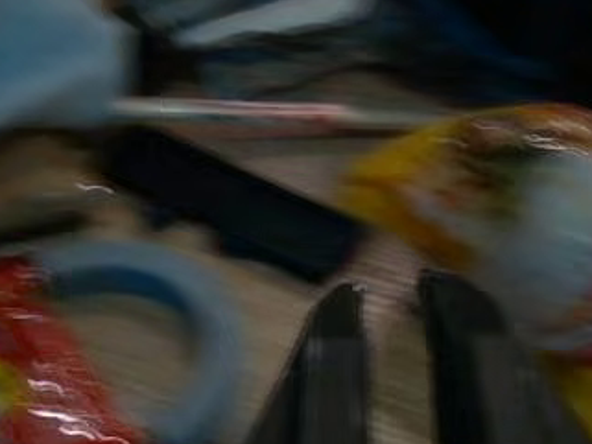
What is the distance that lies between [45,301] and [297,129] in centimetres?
10.1

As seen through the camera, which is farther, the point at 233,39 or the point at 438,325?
the point at 233,39

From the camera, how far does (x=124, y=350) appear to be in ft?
0.598

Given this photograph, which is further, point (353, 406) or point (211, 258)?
point (211, 258)

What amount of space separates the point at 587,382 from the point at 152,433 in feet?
0.297

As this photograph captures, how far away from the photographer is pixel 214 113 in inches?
9.52

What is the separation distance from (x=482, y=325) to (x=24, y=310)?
0.130m

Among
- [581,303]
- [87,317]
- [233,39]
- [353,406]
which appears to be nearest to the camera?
[353,406]

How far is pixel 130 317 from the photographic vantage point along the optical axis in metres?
0.191

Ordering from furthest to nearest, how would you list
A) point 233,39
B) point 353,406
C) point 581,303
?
point 233,39 > point 581,303 > point 353,406

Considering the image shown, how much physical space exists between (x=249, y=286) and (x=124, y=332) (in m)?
0.034

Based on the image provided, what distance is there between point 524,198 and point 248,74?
0.130 m

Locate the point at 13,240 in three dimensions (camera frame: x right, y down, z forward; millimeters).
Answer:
(-75, 5, 204)

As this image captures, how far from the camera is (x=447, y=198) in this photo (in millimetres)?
167

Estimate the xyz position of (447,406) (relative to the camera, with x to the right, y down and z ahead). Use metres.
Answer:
(0.017, 0.021, 0.085)

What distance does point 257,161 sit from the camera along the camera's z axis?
244 millimetres

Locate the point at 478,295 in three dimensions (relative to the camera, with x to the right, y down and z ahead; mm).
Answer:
(23, 9, 94)

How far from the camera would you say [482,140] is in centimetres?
16.4

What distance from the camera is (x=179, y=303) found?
190mm

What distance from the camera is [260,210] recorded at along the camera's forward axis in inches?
8.53

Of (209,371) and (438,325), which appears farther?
(209,371)

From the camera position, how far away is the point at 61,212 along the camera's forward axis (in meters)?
0.206

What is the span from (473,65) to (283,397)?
8.31 inches
